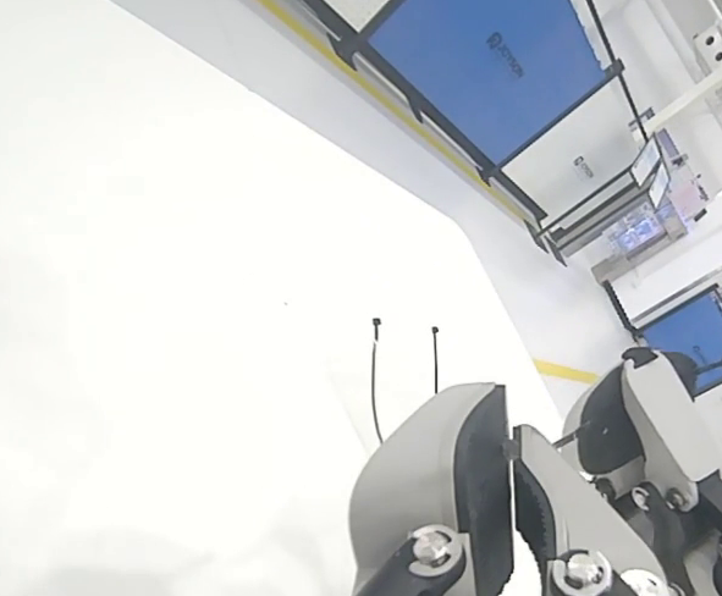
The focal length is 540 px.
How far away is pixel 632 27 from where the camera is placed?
3969mm

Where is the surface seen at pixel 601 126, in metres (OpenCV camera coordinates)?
(1.058, -0.730, 2.330)

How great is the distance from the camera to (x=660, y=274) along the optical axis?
300.0 centimetres

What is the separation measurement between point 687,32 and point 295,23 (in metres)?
3.30

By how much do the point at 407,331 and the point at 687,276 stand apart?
3.05 meters

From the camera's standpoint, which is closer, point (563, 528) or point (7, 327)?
point (563, 528)

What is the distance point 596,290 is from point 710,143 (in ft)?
5.22

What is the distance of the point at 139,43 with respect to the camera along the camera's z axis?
42.4cm

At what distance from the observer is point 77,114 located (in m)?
0.34

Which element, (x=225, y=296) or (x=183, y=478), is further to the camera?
(x=225, y=296)

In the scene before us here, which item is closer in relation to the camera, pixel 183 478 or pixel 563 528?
pixel 563 528

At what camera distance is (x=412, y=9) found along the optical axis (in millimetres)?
1908

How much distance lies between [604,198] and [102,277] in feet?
9.16

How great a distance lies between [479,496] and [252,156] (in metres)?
0.39

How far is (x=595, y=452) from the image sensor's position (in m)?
0.17

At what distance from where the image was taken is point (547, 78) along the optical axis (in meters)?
2.13

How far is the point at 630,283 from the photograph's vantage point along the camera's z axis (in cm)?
311.3

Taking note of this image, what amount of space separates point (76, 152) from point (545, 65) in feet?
6.89

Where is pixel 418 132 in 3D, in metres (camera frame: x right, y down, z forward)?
(0.256, -0.599, 2.209)

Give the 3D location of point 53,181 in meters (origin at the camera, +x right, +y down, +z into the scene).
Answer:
(-0.130, -0.046, 0.306)

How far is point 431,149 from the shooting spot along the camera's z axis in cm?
224.5

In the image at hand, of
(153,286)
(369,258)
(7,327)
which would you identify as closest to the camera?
(7,327)

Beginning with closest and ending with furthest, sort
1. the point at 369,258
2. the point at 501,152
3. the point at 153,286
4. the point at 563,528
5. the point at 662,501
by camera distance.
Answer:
the point at 563,528 < the point at 662,501 < the point at 153,286 < the point at 369,258 < the point at 501,152
